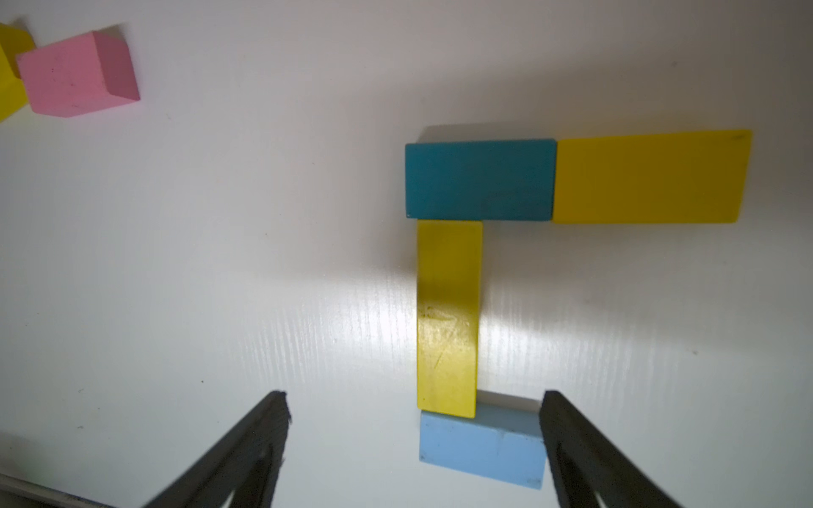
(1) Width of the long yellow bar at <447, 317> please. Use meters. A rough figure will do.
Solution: 0.03 meters
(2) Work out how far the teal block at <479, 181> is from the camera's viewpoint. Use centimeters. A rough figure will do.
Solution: 12 centimeters
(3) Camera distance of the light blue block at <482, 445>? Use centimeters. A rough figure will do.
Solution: 14 centimeters
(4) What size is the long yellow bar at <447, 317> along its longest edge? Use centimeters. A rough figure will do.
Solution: 9 centimeters
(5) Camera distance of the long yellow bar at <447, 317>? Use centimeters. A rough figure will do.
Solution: 13 centimeters
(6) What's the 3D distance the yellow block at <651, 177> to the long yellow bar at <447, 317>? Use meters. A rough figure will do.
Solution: 0.09 meters
